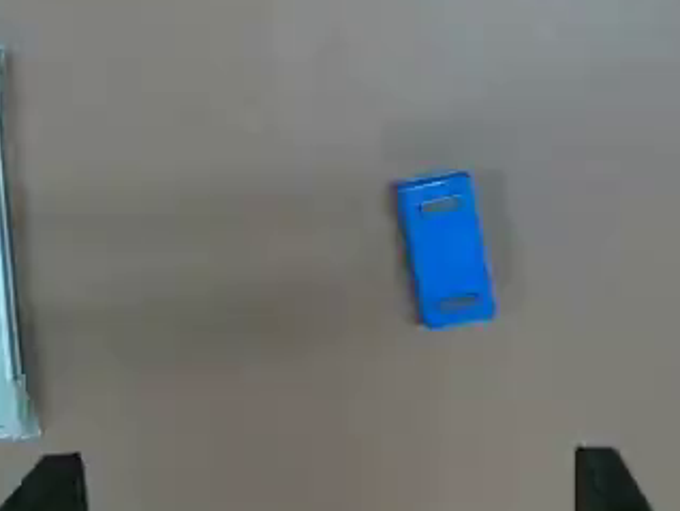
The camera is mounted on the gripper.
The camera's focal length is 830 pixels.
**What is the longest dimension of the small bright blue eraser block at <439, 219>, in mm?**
109 millimeters

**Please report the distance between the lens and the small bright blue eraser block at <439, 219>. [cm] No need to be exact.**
59 centimeters

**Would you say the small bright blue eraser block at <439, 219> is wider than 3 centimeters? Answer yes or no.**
yes

